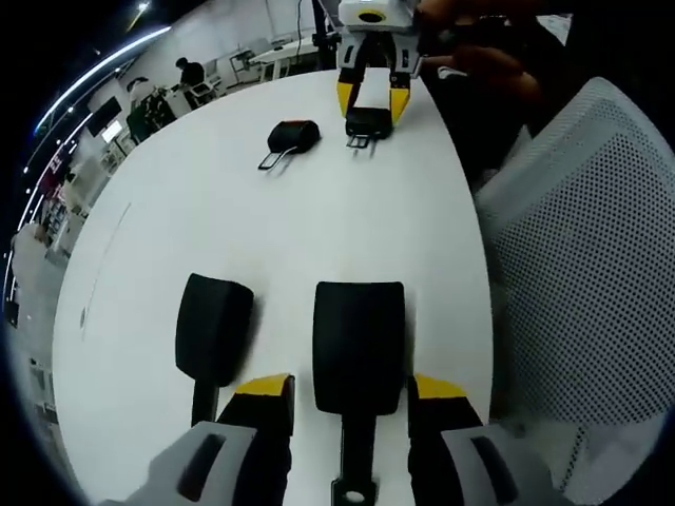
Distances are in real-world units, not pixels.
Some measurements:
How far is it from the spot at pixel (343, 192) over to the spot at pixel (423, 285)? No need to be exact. 11 centimeters
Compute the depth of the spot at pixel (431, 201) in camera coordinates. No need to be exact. 18 centimeters
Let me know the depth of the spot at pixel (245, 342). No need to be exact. 15 centimeters
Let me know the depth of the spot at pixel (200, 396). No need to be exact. 12 centimeters
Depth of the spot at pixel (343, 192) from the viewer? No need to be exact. 19 centimeters
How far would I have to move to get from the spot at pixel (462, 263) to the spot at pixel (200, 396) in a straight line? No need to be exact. 22 centimeters
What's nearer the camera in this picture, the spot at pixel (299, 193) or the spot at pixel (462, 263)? the spot at pixel (462, 263)
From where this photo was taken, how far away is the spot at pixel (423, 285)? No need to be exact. 15 centimeters
